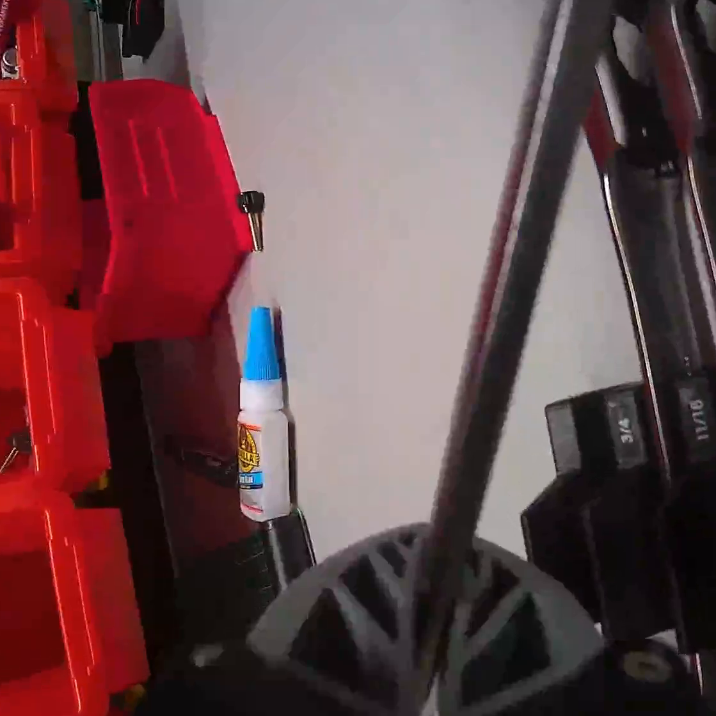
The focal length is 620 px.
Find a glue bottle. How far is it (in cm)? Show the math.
Position in the image: (262, 422)
Edge pixels: (259, 306), (265, 520)
Size in pixels = √((265 − 259)² + (520 − 306)²) = 214 px
Physical size ≈ 10.8 cm
Distance = focal length × physical size ÷ size in pixels = 620 × 10.8 ÷ 214 = 31.3 cm
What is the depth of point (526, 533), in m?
0.144
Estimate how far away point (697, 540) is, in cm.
12.1
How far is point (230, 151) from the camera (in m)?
0.360
